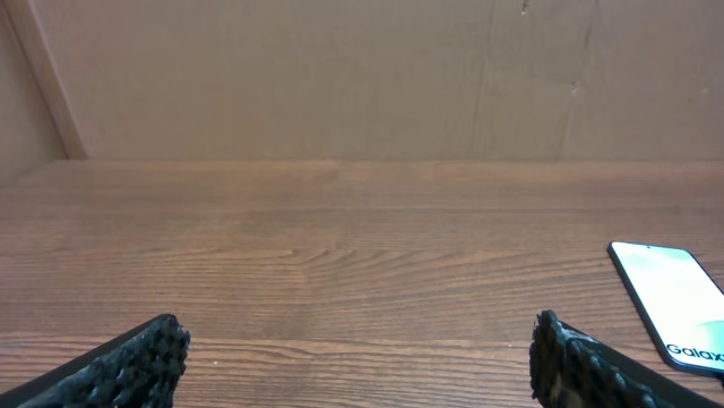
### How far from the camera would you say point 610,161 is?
601 millimeters

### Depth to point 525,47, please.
535 millimeters

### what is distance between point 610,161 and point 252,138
595 millimeters

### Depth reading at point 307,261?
390 millimeters

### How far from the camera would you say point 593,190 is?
513 millimeters

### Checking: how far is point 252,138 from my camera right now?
617 millimeters

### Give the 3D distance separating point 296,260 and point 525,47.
447 millimeters

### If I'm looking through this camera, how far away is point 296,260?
391 millimeters

